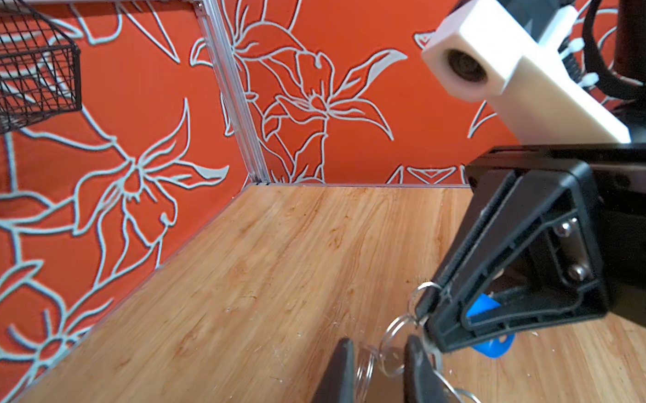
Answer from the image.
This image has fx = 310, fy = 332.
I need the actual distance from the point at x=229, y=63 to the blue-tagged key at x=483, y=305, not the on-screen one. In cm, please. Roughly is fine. 72 centimetres
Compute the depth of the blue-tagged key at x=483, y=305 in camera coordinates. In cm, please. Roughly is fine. 13 centimetres
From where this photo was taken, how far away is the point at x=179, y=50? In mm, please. 630 millimetres
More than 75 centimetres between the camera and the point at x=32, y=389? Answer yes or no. no
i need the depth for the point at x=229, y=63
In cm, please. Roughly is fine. 71 centimetres
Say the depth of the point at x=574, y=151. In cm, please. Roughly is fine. 12 centimetres
